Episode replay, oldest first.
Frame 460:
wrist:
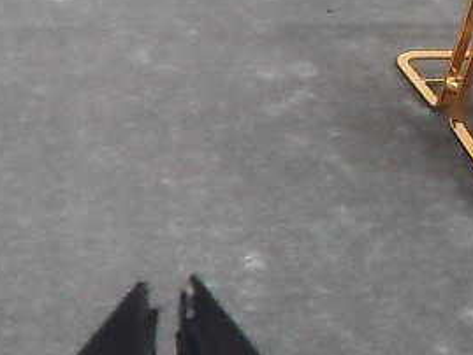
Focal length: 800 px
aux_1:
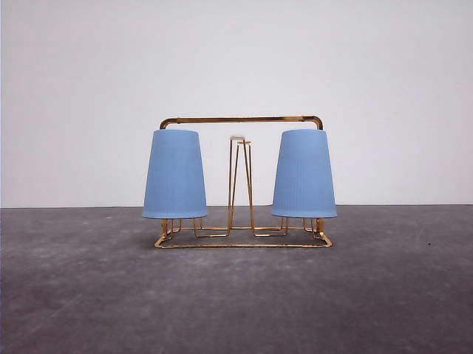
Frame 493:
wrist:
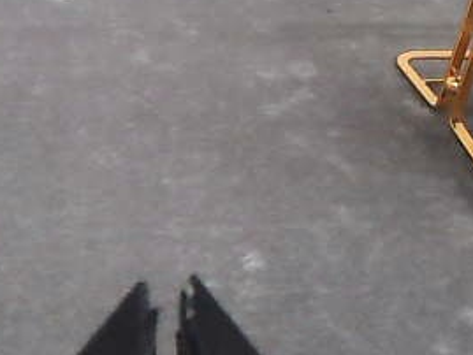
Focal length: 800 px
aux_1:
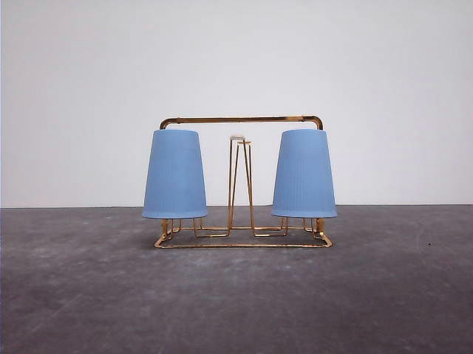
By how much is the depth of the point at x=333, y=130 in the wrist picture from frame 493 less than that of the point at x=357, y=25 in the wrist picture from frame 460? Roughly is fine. 9 cm.
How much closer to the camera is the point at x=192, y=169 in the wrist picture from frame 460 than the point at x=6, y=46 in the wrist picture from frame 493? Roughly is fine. 7 cm.
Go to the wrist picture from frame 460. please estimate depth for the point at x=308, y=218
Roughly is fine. About 32 cm.
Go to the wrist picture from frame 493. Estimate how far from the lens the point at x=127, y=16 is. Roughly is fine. About 45 cm.
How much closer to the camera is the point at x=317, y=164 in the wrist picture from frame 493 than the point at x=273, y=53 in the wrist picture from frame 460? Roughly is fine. 8 cm.
